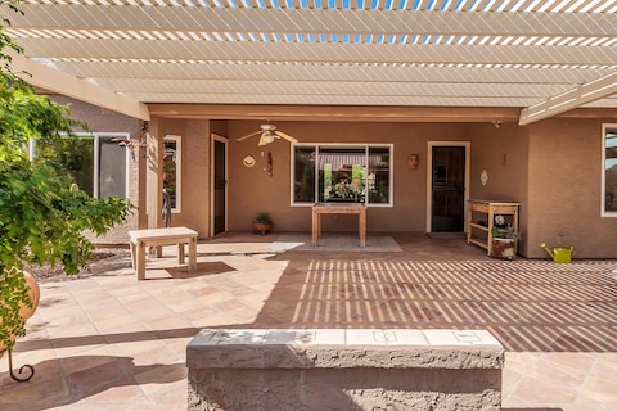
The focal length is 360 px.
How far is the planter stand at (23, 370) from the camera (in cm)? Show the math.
Edge pixels: (7, 351), (35, 373)
Actual size: about 24.1 cm
Apparent size = sqrt((35 - 7)^2 + (373 - 351)^2) = 36 px
Distance = focal length * actual size / apparent size = 360 * 24.1 / 36 = 241.0 cm
